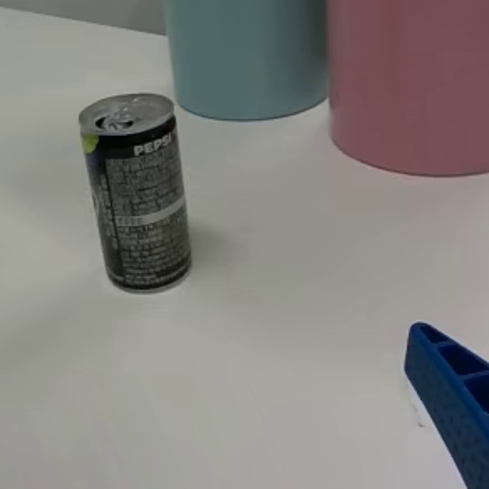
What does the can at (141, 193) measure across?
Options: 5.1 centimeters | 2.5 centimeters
5.1 centimeters
